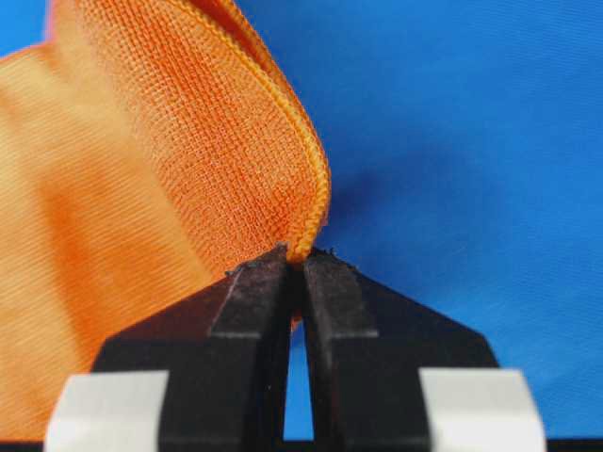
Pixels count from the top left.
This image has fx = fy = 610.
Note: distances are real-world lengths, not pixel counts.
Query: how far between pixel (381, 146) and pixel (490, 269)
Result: 6.3 cm
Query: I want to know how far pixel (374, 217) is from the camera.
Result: 23.7 cm
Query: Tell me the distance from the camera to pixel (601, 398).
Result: 21.8 cm
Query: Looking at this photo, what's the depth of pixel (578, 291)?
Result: 22.6 cm
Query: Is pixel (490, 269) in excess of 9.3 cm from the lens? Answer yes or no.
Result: yes
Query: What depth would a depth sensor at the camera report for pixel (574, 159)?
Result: 23.5 cm
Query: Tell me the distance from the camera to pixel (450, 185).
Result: 23.7 cm
